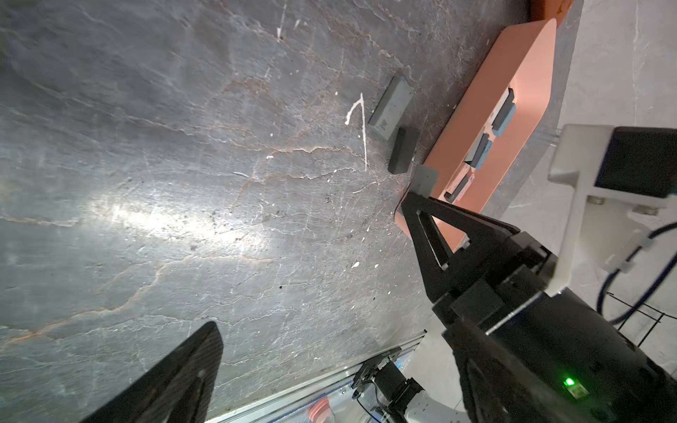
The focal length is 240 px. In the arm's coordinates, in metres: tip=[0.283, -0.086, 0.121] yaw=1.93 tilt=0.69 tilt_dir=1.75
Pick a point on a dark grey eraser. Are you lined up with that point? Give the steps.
Dark grey eraser: pixel (398, 94)
Where the gripper would land if it went straight down: (240, 209)
Offset right in the image ~ 0.139 m
Offset up in the image ~ 0.056 m
Image right, in the arm's axes = (cos(yaw), sin(yaw)) = (cos(1.93), sin(1.93)) = (-0.352, 0.936)
Image up, in the arm's axes = (-sin(yaw), cos(yaw)) = (-0.936, -0.352)
Move = offset right * image right + offset up * image up = 0.139 * (-0.352, 0.936) + 0.056 * (-0.936, -0.352) = (-0.101, 0.110) m
Target = tip + move = (0.283, -0.086) + (-0.101, 0.110) = (0.182, 0.024) m
Distance to move = sqrt((-0.101)**2 + 0.110**2) = 0.149 m
Lined up (within 0.02 m)? 0.149 >= 0.02, so no
